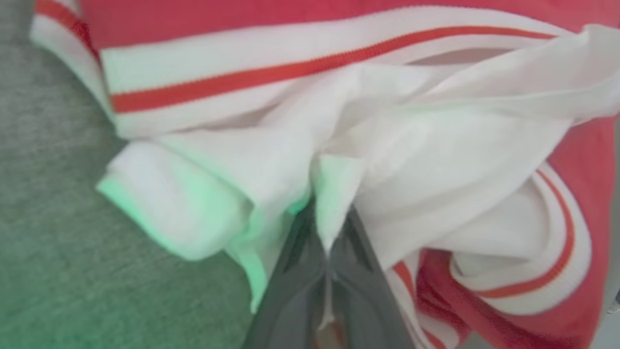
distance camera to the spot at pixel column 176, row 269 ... 10 centimetres
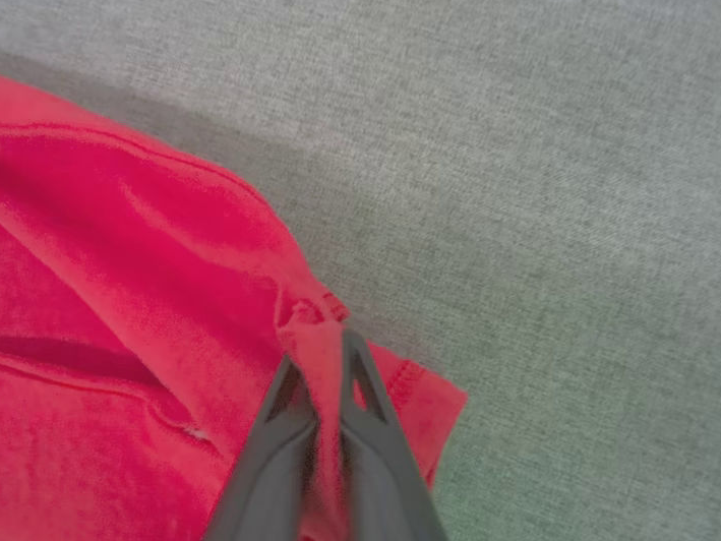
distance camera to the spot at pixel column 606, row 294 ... 16 centimetres
